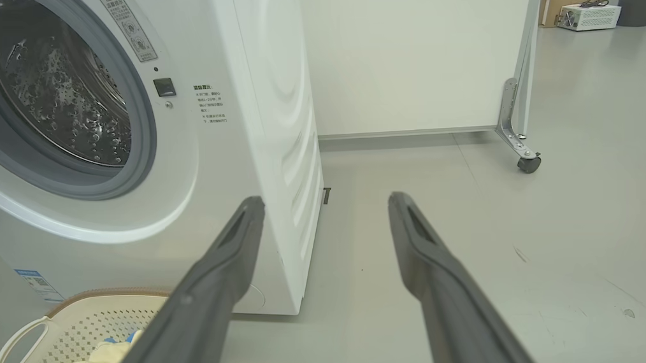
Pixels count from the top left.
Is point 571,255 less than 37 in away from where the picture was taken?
Yes.

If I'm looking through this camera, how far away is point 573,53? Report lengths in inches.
About 69.1 in.

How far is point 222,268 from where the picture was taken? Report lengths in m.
About 0.083 m.

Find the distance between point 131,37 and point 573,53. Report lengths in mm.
About 2262 mm.

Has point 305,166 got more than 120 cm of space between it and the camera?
No.

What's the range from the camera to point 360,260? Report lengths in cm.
About 72.4 cm.

